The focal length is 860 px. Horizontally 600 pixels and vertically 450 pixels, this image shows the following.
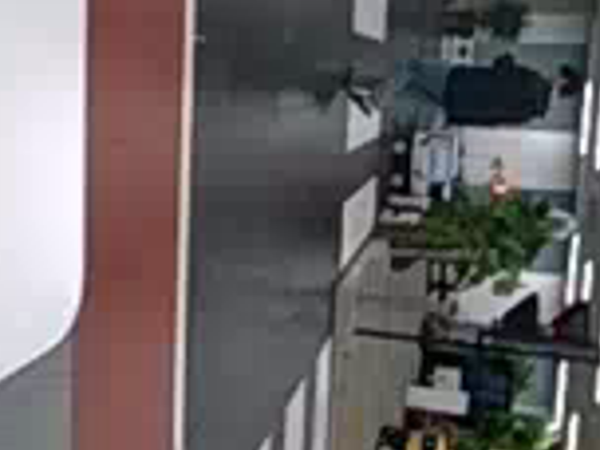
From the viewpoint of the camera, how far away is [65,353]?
2.327 m

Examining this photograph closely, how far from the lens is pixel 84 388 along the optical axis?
2494 millimetres

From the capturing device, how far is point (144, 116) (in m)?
2.740

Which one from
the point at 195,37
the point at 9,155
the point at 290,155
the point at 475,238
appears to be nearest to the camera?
the point at 9,155

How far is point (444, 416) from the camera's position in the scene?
40.912 ft

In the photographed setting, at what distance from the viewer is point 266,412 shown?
15.375ft

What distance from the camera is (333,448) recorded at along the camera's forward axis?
22.192ft

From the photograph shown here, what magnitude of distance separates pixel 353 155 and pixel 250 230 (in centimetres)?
305.4

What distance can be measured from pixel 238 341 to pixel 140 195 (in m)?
1.460

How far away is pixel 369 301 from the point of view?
724.7 cm

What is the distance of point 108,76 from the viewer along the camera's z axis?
2440 millimetres

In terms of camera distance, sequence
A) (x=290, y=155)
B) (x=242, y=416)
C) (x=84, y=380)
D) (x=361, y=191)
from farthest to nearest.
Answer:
(x=361, y=191)
(x=290, y=155)
(x=242, y=416)
(x=84, y=380)

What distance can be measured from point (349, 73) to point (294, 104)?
1.764 meters

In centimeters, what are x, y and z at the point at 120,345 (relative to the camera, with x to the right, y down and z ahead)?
(-57.5, 38.1, 271.0)

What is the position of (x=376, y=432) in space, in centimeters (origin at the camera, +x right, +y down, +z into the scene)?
(81.6, 225.9, 959.3)

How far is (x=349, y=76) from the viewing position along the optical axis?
6459 millimetres

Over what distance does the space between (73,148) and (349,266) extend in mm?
6653

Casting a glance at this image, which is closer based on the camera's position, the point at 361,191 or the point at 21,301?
the point at 21,301

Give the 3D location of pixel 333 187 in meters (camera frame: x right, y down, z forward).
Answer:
(0.227, -0.275, 6.215)

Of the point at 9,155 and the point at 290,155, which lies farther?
the point at 290,155

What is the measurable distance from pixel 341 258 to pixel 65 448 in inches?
180.66

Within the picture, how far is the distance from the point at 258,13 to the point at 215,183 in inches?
37.28

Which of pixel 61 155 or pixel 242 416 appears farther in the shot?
pixel 242 416
